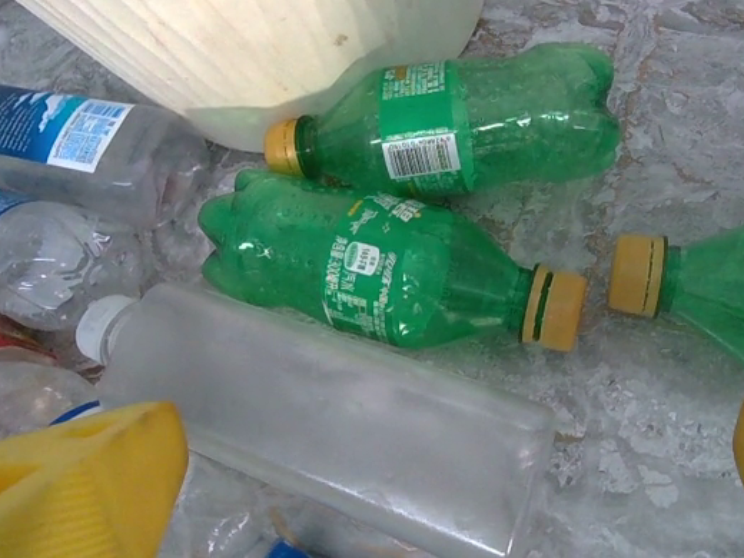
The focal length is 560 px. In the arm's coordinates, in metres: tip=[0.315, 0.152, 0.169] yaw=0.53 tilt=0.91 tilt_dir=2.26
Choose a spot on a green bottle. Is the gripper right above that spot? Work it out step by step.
Green bottle: at (451, 128)
Where the gripper would land: (522, 455)
Gap right in the image ~ -0.020 m
Gap up in the image ~ 0.124 m
Image right, in the arm's axes = (cos(yaw), sin(yaw)) = (cos(0.53), sin(0.53)) = (0.863, 0.506)
Image up, in the arm's axes = (-sin(yaw), cos(yaw)) = (-0.506, 0.863)
Move = gap right * image right + gap up * image up = -0.020 * (0.863, 0.506) + 0.124 * (-0.506, 0.863) = (-0.080, 0.097) m
Goal = tip + move = (0.315, 0.152) + (-0.080, 0.097) = (0.235, 0.249) m
Length of the move = sqrt((-0.080)**2 + 0.097**2) = 0.126 m
Lined up (within 0.02 m)? 0.126 >= 0.02, so no
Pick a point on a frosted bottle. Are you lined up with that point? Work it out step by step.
Frosted bottle: at (429, 457)
Where the gripper would land: (522, 455)
Gap right in the image ~ -0.030 m
Gap up in the image ~ 0.000 m
Image right, in the arm's axes = (cos(yaw), sin(yaw)) = (cos(0.53), sin(0.53)) = (0.863, 0.506)
Image up, in the arm's axes = (-sin(yaw), cos(yaw)) = (-0.506, 0.863)
Move = gap right * image right + gap up * image up = -0.030 * (0.863, 0.506) + 0.000 * (-0.506, 0.863) = (-0.026, -0.015) m
Goal = tip + move = (0.315, 0.152) + (-0.026, -0.015) = (0.289, 0.137) m
Length of the move = sqrt((-0.026)**2 + (-0.015)**2) = 0.030 m
Lined up (within 0.02 m)? 0.030 >= 0.02, so no
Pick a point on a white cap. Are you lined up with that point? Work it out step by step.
White cap: at (105, 308)
Where the gripper would land: (522, 455)
Gap right in the image ~ -0.178 m
Gap up in the image ~ 0.062 m
Image right, in the arm's axes = (cos(yaw), sin(yaw)) = (cos(0.53), sin(0.53)) = (0.863, 0.506)
Image up, in the arm's axes = (-sin(yaw), cos(yaw)) = (-0.506, 0.863)
Move = gap right * image right + gap up * image up = -0.178 * (0.863, 0.506) + 0.062 * (-0.506, 0.863) = (-0.185, -0.037) m
Goal = tip + move = (0.315, 0.152) + (-0.185, -0.037) = (0.130, 0.115) m
Length of the move = sqrt((-0.185)**2 + (-0.037)**2) = 0.189 m
Lined up (within 0.02 m)? 0.189 >= 0.02, so no
